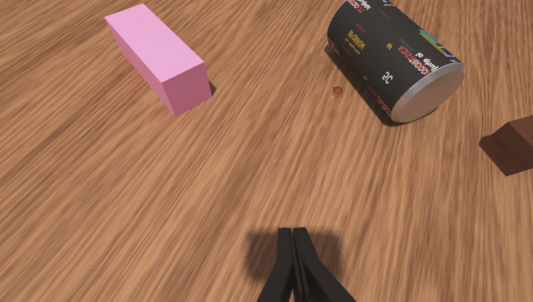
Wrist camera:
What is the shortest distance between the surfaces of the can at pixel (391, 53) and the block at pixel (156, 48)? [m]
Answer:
0.13
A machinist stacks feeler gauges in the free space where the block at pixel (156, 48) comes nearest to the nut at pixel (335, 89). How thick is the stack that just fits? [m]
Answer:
0.12
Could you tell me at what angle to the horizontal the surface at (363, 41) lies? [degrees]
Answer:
59
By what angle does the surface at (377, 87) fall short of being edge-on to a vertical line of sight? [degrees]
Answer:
4
